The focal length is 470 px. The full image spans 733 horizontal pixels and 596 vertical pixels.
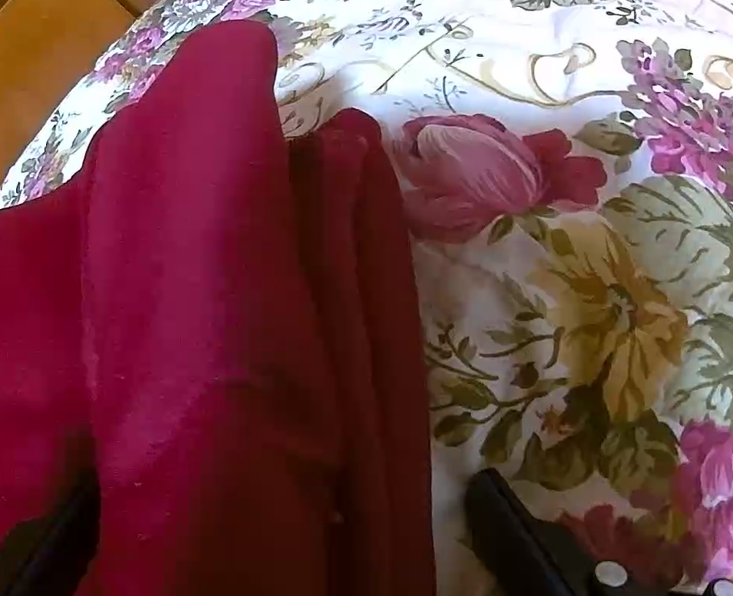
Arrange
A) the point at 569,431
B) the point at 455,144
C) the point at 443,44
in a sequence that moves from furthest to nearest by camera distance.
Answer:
the point at 443,44, the point at 455,144, the point at 569,431

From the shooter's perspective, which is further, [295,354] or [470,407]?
[470,407]

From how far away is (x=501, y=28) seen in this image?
0.556 ft

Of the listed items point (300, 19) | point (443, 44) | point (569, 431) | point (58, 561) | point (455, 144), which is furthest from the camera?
point (300, 19)

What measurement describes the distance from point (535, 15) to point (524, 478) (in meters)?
0.177

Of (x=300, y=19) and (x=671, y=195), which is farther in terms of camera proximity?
(x=300, y=19)

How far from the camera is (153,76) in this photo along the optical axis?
11.04 inches

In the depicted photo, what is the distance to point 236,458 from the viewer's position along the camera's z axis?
0.077 m

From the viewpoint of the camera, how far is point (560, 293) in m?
0.116

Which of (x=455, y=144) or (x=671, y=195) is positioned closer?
(x=671, y=195)

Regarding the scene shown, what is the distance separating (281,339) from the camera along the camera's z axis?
0.292 feet

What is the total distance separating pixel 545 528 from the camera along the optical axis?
0.269 ft

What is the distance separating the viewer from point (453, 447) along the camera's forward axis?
0.110 meters

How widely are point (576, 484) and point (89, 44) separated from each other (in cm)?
53.4

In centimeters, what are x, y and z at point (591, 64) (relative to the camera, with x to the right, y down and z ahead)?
(8.5, -8.6, 14.3)

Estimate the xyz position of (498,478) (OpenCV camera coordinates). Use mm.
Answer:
(31, 39, 98)

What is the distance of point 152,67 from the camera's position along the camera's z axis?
11.33 inches

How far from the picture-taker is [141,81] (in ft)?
0.935

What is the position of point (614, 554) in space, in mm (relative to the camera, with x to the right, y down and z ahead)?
(59, 54, 84)

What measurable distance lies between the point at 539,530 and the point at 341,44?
216 millimetres

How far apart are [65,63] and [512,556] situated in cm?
53.9

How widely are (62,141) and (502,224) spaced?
33.8cm

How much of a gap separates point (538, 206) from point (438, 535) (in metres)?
0.092
